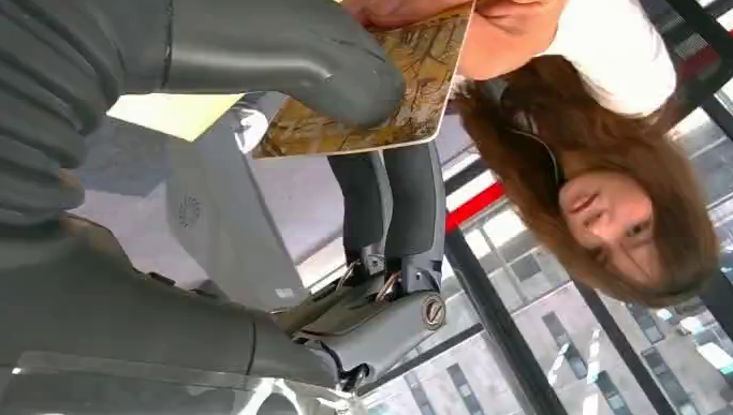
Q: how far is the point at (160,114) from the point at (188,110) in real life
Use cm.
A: 3.6 cm
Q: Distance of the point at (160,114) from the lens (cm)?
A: 64.2 cm
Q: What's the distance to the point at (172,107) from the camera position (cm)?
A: 64.1 cm
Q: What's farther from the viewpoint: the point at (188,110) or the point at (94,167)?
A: the point at (94,167)
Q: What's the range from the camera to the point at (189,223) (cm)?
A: 136.9 cm
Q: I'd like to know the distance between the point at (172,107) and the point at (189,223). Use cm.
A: 79.0 cm
